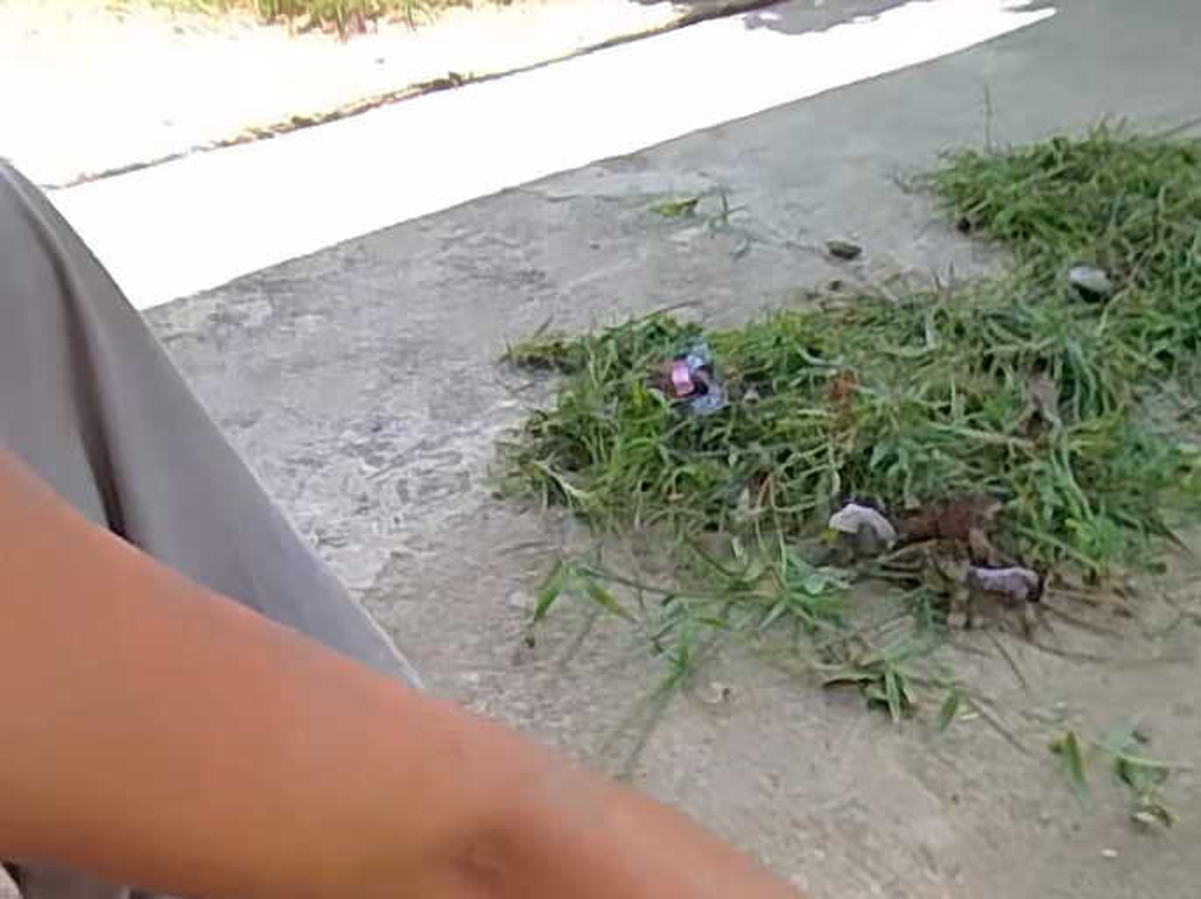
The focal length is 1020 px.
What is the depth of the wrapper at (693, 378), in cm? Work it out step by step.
Endpoints: (681, 353), (705, 415)
Real size ≈ 6.2 cm
Apparent size = √((705 − 681)² + (415 − 353)²) = 66 px
Distance from the camera = focal length × real size ÷ apparent size = 1020 × 6.2 ÷ 66 = 95.8 cm
